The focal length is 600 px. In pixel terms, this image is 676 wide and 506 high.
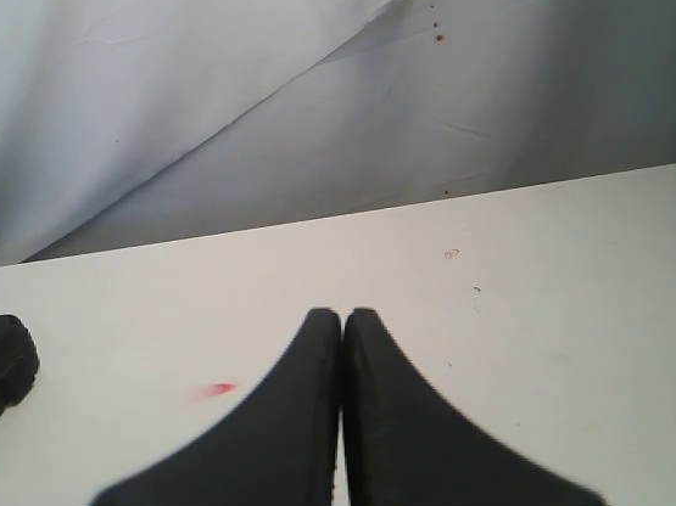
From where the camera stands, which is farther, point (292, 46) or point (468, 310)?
point (292, 46)

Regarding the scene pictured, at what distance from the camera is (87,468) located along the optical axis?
1.376 feet

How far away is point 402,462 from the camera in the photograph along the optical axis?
2.56 inches

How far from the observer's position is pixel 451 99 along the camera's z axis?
0.908 meters

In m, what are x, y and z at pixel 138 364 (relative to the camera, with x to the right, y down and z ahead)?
(-0.170, 0.094, 0.519)

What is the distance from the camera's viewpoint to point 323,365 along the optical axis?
92 millimetres

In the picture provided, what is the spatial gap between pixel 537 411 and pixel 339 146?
25.01 inches

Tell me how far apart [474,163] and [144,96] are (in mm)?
528

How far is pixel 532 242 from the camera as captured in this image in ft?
1.882

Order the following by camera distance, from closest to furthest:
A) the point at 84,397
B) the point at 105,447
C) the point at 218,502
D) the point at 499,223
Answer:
the point at 218,502 < the point at 105,447 < the point at 84,397 < the point at 499,223

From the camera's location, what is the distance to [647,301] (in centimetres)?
46.7

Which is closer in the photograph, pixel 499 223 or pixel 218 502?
pixel 218 502

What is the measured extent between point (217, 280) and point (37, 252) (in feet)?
1.938

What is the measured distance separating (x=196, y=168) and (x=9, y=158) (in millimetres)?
301

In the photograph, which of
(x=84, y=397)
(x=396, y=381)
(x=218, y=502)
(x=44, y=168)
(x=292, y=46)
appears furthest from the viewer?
(x=44, y=168)

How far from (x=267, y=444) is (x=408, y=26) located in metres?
0.871

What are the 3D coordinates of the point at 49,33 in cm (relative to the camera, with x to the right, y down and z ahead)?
(-42.5, -32.4, 87.1)

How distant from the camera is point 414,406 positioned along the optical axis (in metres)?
0.080

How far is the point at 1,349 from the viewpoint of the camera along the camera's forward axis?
0.477m

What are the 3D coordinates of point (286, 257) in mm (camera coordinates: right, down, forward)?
(-55, 4, 643)

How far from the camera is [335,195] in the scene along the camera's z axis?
992 mm

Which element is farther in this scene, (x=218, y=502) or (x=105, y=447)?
(x=105, y=447)

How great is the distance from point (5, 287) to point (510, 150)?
729mm
